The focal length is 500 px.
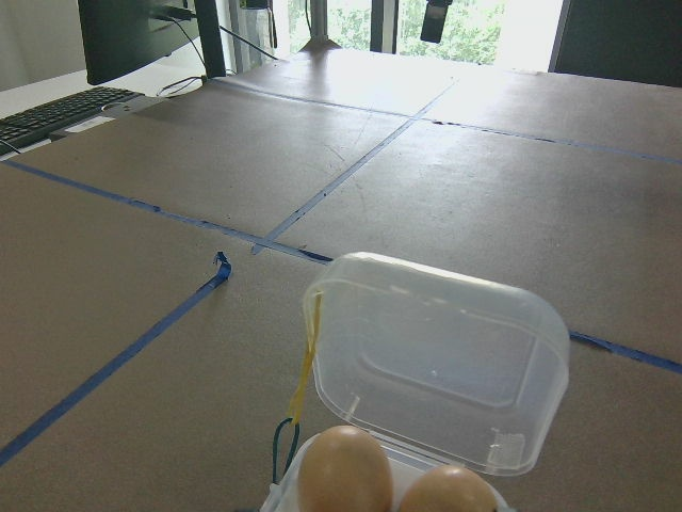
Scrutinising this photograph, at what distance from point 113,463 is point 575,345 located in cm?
31.1

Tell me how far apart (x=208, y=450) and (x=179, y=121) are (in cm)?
60.0

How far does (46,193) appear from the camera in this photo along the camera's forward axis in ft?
1.818

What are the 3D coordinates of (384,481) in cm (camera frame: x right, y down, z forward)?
(1.9, 9.7, 21.7)

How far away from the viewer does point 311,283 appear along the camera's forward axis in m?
0.416

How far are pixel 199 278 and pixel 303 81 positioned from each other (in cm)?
64.1

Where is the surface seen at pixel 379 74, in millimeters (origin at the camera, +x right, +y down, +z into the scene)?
(78, -375, 1007)

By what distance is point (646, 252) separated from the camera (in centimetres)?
45.8

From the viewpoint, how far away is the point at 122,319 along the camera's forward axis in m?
0.377

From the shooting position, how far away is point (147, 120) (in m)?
0.765

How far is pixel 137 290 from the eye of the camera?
40.8 cm

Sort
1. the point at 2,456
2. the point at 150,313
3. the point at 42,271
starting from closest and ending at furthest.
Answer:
the point at 2,456, the point at 150,313, the point at 42,271

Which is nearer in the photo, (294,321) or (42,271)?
(294,321)

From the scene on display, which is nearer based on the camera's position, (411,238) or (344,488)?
(344,488)

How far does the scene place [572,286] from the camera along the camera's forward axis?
0.415 meters

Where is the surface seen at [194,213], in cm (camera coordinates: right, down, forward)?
(-15.3, -4.7, 51.5)

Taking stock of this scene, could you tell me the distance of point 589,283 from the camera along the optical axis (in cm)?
41.9

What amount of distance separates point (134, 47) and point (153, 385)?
0.755 metres

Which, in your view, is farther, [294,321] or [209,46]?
[209,46]

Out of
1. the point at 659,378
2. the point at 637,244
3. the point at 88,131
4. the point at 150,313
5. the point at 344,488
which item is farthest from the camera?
the point at 88,131

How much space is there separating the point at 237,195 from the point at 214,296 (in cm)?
18.0

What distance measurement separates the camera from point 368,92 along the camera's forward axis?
0.896 metres

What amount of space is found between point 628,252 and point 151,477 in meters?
0.433
